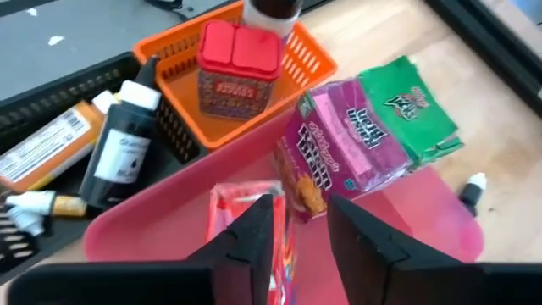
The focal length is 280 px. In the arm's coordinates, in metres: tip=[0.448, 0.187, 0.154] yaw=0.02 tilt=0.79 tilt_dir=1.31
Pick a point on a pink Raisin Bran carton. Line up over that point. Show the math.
Pink Raisin Bran carton: at (341, 157)
Where the gripper would land: (239, 241)
Offset right in the image ~ 0.041 m
Offset up in the image ~ 0.037 m
Image right, in the arm's axes = (cos(yaw), sin(yaw)) = (cos(0.02), sin(0.02)) = (1.000, 0.020)
Image up, in the arm's axes = (-sin(yaw), cos(yaw)) = (-0.020, 1.000)
Move = offset right * image right + offset up * image up = 0.041 * (1.000, 0.020) + 0.037 * (-0.020, 1.000) = (0.040, 0.038) m
Goal = tip + move = (0.448, 0.187) + (0.040, 0.038) = (0.488, 0.225) m
Length of the move = sqrt(0.040**2 + 0.038**2) = 0.055 m
Already lined up (within 0.02 m)? 0.055 >= 0.02, so no
